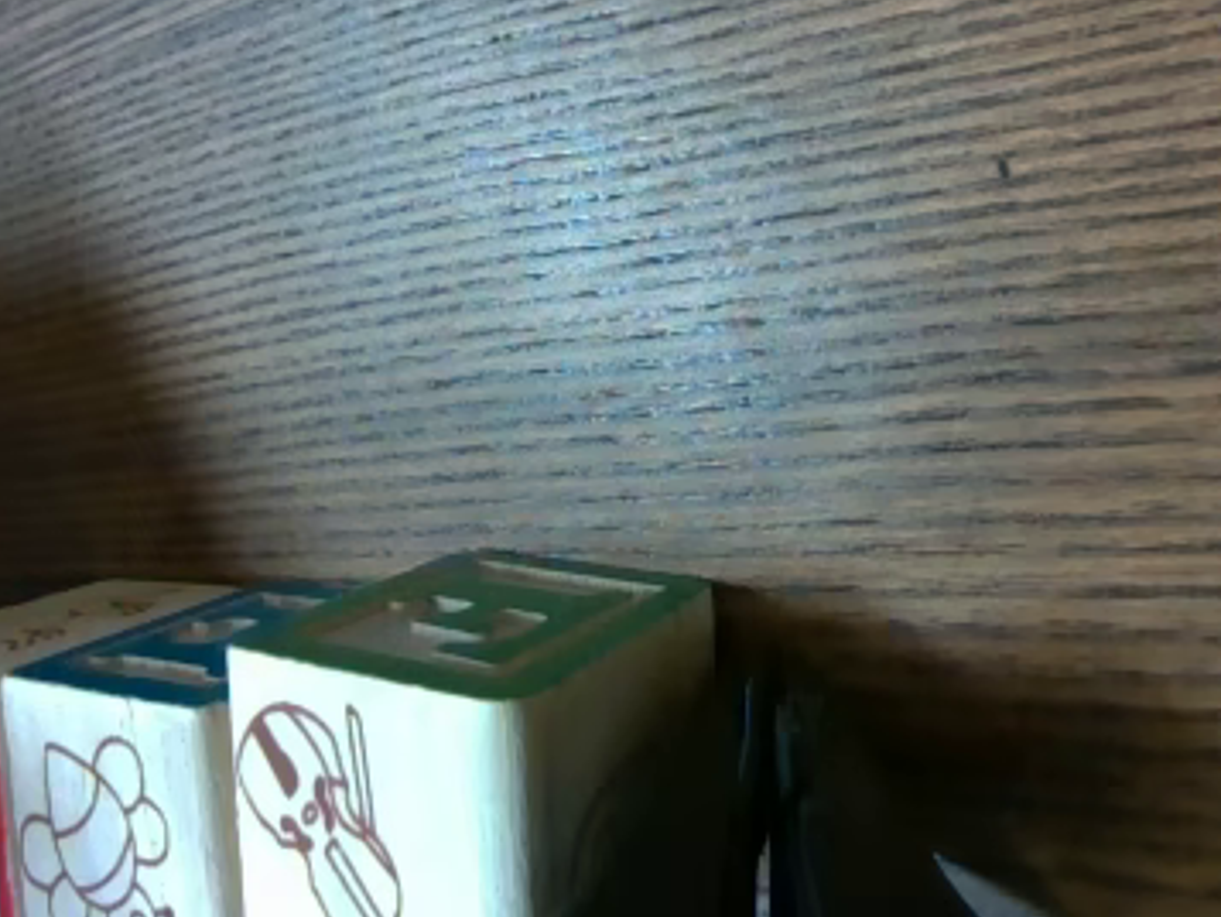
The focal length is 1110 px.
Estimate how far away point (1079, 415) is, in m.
0.087
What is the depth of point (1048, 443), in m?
0.088
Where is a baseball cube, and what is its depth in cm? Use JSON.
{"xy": [449, 703], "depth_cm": 7.7}
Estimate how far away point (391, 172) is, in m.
0.117
